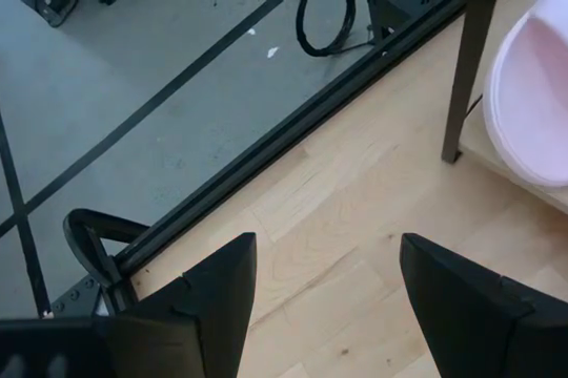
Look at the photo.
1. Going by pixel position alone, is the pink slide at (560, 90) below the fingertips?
No.
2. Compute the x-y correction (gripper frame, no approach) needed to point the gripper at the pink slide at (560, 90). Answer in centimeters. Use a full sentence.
It's 13.5 centimeters to the right and 4.4 centimeters up in the gripper's frame.
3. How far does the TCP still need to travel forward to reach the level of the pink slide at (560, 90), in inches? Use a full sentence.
Along where the gripper points, the separation between its tips and the pink slide at (560, 90) is 4.1 inches.
